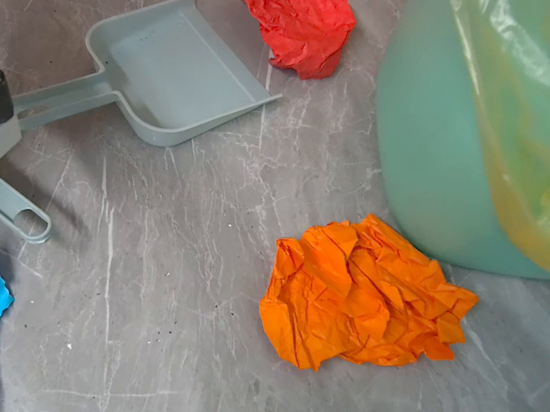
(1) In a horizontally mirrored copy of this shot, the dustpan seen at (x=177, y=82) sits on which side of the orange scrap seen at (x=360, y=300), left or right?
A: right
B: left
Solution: A
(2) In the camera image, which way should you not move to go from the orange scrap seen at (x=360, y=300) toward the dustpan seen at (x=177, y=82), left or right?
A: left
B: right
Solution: B
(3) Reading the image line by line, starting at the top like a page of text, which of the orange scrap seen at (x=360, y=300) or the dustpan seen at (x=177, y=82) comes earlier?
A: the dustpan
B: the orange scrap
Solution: A
